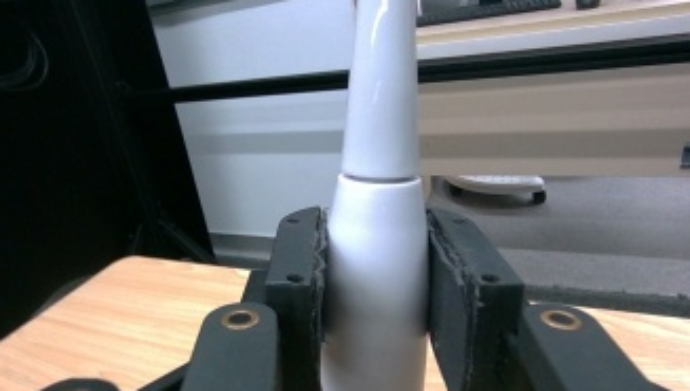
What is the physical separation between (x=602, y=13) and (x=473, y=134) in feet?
1.29

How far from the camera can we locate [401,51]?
0.09 meters

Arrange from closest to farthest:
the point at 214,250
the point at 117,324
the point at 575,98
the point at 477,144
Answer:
the point at 117,324, the point at 575,98, the point at 477,144, the point at 214,250

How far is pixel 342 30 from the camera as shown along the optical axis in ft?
4.27

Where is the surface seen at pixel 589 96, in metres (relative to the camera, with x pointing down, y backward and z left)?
(-0.236, -1.122, -0.586)

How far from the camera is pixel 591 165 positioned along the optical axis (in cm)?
119.1

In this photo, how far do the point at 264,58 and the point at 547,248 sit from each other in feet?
3.44

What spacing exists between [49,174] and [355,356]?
1.53m

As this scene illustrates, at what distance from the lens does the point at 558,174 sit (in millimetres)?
1235

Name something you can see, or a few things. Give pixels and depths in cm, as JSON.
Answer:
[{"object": "white toothbrush", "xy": [376, 227], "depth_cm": 8.9}]

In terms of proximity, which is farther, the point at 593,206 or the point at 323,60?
the point at 593,206

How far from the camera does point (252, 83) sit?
3.793 ft

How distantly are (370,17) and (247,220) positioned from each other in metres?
1.65

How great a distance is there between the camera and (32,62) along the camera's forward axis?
1.27m

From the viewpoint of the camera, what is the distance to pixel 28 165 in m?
1.29

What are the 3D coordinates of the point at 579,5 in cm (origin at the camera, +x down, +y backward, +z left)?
(-48.7, -121.1, -60.0)

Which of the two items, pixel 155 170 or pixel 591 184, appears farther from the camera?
pixel 591 184

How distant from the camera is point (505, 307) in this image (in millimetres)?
73
